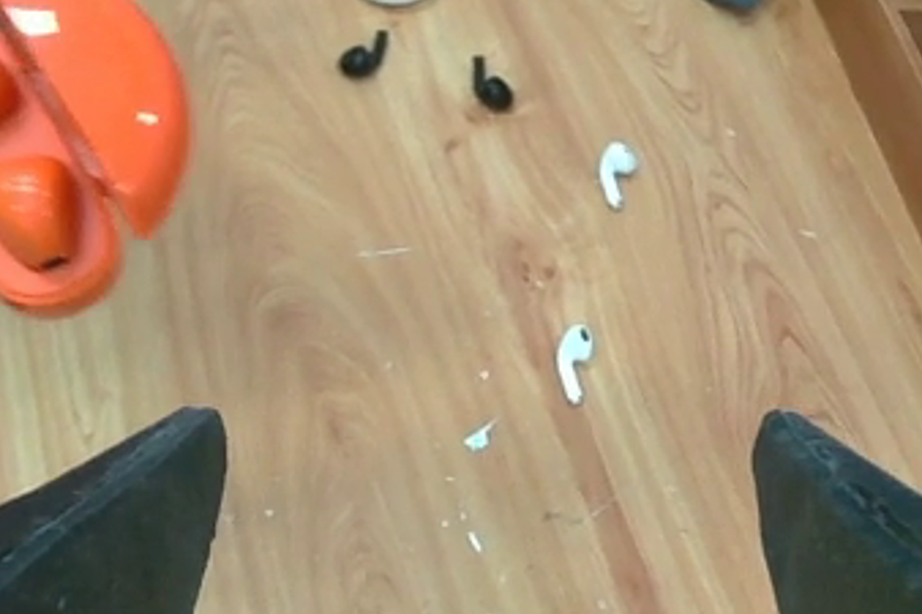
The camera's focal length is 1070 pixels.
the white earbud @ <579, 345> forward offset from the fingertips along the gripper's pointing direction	0.194 m.
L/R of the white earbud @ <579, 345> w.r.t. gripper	Right.
